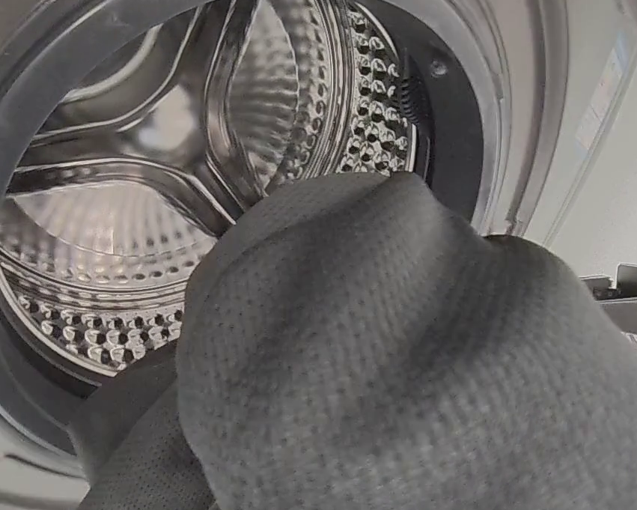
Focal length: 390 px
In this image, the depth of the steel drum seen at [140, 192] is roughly 414 millimetres.
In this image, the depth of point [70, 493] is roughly 192 millimetres.
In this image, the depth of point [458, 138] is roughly 238 millimetres.
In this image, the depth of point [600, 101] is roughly 286 millimetres.
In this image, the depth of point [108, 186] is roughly 390 millimetres.
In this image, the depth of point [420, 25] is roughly 153 millimetres.
